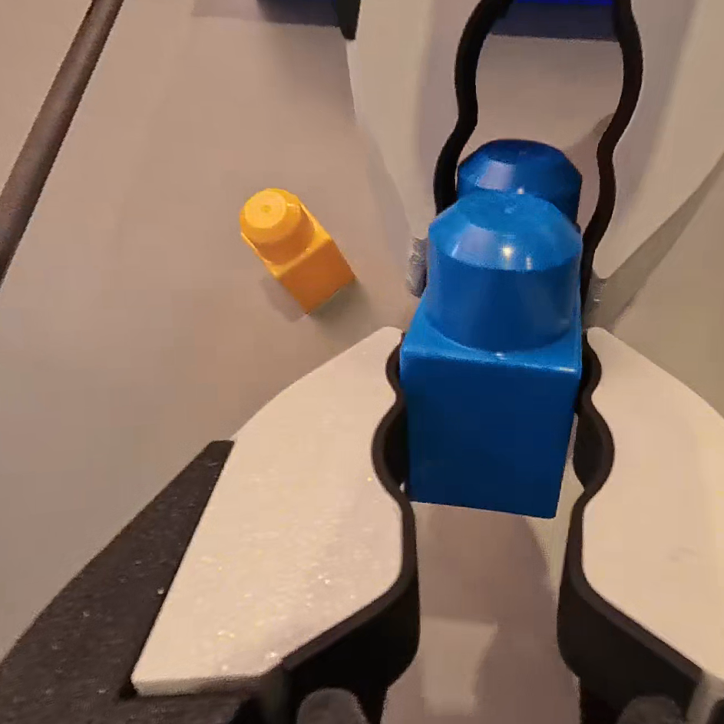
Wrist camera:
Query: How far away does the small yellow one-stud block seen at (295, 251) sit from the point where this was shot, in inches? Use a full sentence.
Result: The small yellow one-stud block seen at (295, 251) has a depth from the camera of 11.3 in.
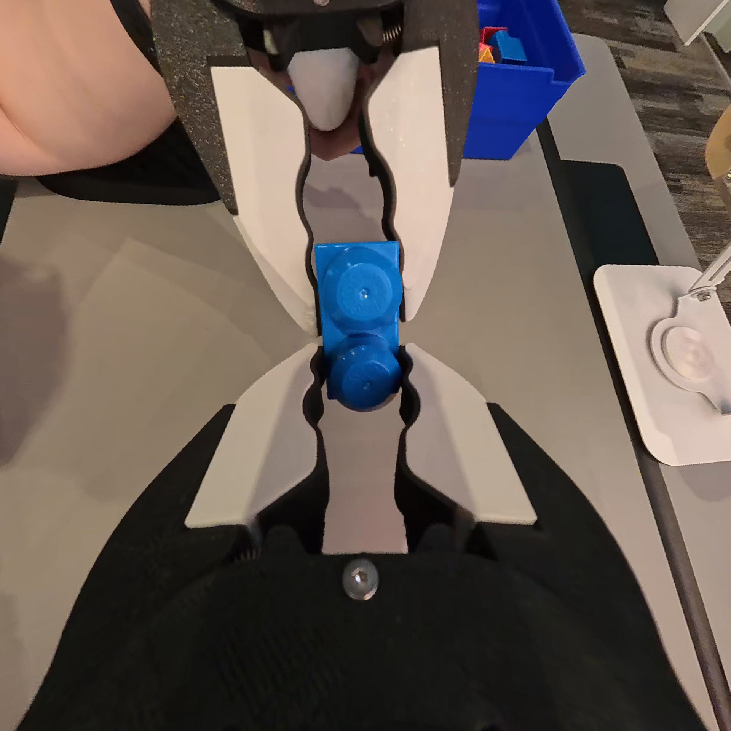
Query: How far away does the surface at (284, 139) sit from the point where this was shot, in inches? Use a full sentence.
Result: The surface at (284, 139) has a depth from the camera of 4.1 in.
